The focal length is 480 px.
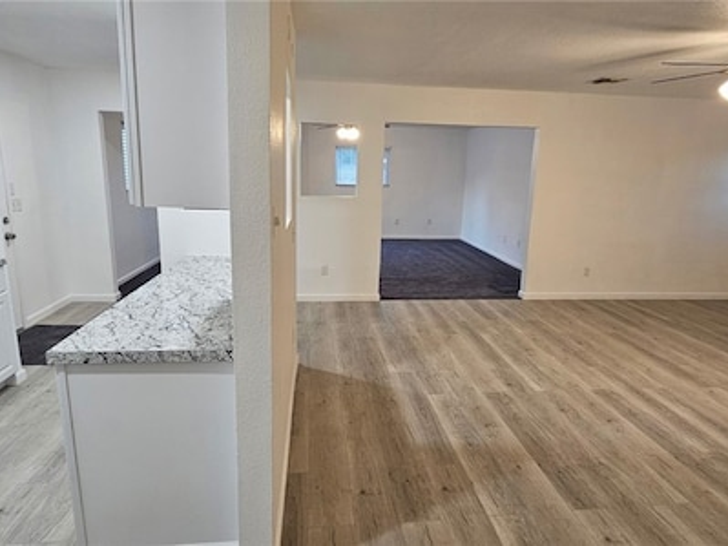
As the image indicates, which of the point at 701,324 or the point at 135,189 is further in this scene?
the point at 701,324

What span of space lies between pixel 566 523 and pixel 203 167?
2029mm

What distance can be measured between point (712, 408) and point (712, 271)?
3469mm

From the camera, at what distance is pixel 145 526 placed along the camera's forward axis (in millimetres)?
1760

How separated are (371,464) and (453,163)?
826cm

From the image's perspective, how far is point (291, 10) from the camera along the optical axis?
2425mm

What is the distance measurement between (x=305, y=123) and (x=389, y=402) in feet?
10.1

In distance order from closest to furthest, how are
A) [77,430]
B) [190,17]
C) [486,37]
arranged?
1. [190,17]
2. [77,430]
3. [486,37]

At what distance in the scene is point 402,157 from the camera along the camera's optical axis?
9663 mm

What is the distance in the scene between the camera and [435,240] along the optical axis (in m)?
9.87

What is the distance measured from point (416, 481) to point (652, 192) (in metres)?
4.82

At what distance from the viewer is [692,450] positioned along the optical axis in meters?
2.59

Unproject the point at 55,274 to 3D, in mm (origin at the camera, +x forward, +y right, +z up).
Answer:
(4800, -3097, -19)

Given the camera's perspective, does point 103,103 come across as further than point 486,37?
Yes

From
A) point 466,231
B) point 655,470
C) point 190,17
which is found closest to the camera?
point 190,17

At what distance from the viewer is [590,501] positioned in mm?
2177

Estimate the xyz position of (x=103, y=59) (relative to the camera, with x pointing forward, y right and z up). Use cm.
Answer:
(402, -220, 180)

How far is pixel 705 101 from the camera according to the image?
17.2ft

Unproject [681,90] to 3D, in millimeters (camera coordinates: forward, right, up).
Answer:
(4755, 3172, 1821)

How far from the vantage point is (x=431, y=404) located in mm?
3022

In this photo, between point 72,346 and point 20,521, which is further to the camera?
point 20,521

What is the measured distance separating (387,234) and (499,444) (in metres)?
7.55

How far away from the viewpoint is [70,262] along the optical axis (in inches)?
194
